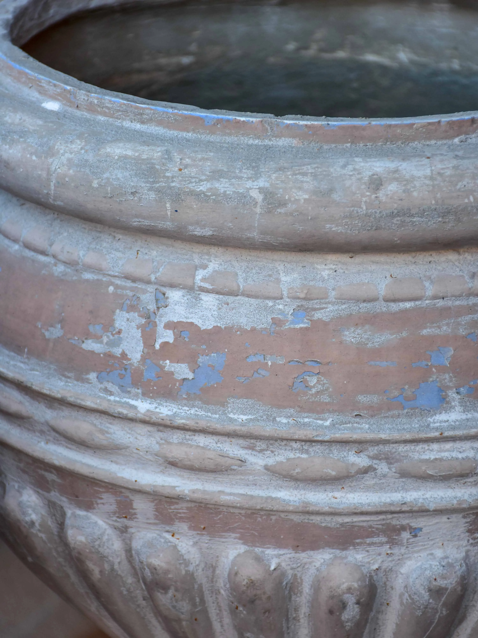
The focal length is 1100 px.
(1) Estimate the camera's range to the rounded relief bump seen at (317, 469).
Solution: ~30.3 inches
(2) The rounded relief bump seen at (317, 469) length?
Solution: ~3.0 inches
